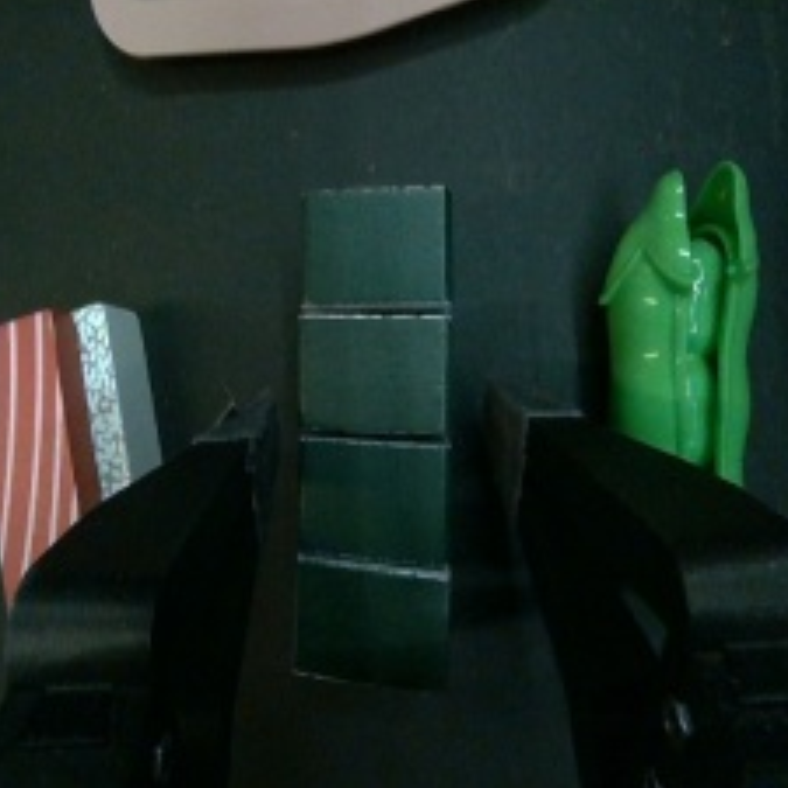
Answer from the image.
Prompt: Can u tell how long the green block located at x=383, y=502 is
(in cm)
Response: 3.2 cm

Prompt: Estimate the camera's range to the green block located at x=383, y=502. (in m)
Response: 0.121 m

